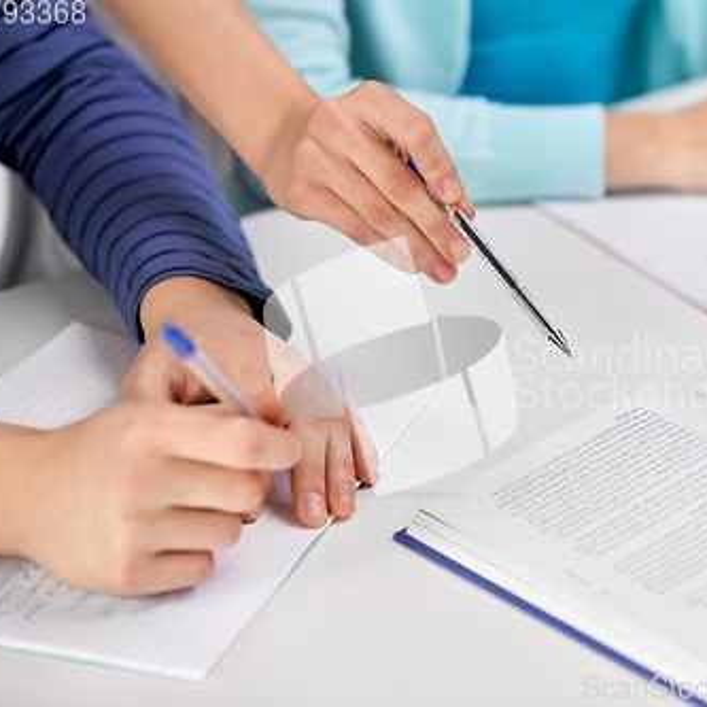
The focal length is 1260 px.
(1) camera distance: the spot at (328, 141) less than the spot at (158, 497)? True or false?
Solution: False
(2) Work out whether the silver metal pen at (499, 270) or the spot at (153, 175) is the more distant one.
Solution: The spot at (153, 175)
(3) Can you tell if the spot at (66, 71) is more than 200 centimeters away from the camera? True or false?
Solution: False
(4) Kindly provide the distance between the silver metal pen at (499, 270) and the spot at (158, 497). (in centimetres)
Solution: 21.2 centimeters
(5) I'd like to know the distance between the spot at (153, 175) and the spot at (328, 141). (in centimetres)
Solution: 15.4 centimeters
